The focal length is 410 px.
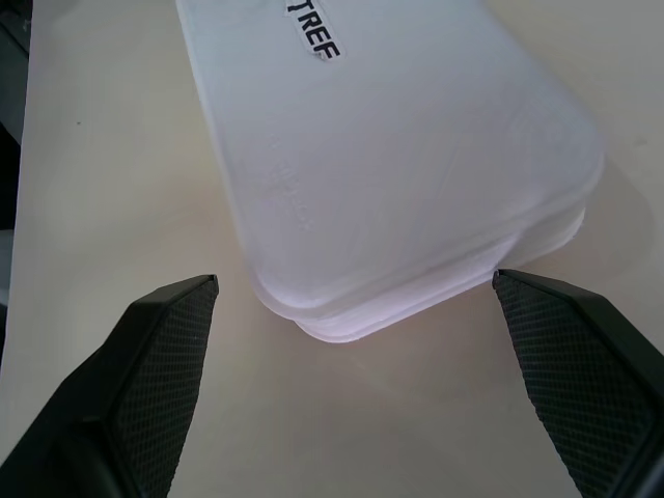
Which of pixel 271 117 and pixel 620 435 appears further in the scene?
pixel 271 117

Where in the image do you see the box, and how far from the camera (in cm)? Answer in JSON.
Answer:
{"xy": [383, 156], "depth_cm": 10.0}

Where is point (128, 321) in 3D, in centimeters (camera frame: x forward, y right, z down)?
(7.0, -3.4, 1.2)

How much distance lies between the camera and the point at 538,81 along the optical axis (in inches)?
3.94

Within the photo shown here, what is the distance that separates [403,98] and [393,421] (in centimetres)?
8.2

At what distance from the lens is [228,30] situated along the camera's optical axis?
0.138m

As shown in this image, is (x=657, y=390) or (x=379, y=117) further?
(x=379, y=117)

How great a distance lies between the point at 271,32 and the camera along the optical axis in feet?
0.435

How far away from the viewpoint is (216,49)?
0.444 ft

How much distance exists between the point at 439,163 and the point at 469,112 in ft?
0.055

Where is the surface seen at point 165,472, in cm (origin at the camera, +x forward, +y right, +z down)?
(6.9, -2.7, 3.8)

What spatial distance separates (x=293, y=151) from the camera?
10.8 centimetres

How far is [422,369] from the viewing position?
0.334ft

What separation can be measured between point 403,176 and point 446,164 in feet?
0.034

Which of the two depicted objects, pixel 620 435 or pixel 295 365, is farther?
pixel 295 365

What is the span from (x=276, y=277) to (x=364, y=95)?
0.182ft

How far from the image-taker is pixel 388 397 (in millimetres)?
101

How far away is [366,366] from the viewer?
10.8cm
